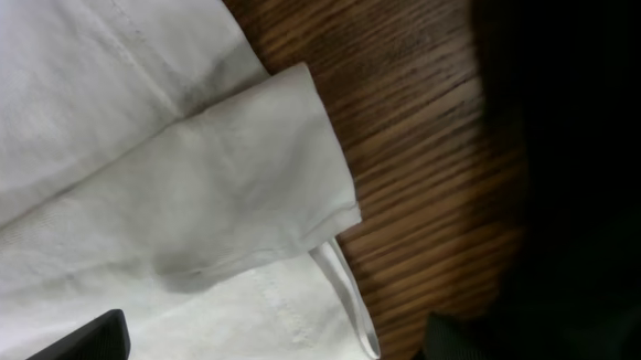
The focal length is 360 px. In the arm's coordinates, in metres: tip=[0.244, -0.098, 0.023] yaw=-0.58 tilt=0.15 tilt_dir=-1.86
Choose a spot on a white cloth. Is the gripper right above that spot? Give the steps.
White cloth: pixel (171, 225)
Going straight down, the gripper lands at: (280, 244)
Offset right in the image ≈ -0.032 m
Offset up in the image ≈ 0.017 m
Image right, in the arm's axes = (cos(yaw), sin(yaw)) = (cos(-0.58), sin(-0.58)) = (0.836, -0.548)
Image up, in the arm's axes = (-sin(yaw), cos(yaw)) = (0.548, 0.836)
Move = offset right * image right + offset up * image up = -0.032 * (0.836, -0.548) + 0.017 * (0.548, 0.836) = (-0.017, 0.032) m
New position = tip + move = (0.244, -0.098) + (-0.017, 0.032) = (0.227, -0.066) m
Length of the move = sqrt((-0.017)^2 + 0.032^2) = 0.036 m
Lined up (within 0.02 m)? 0.036 >= 0.02, so no
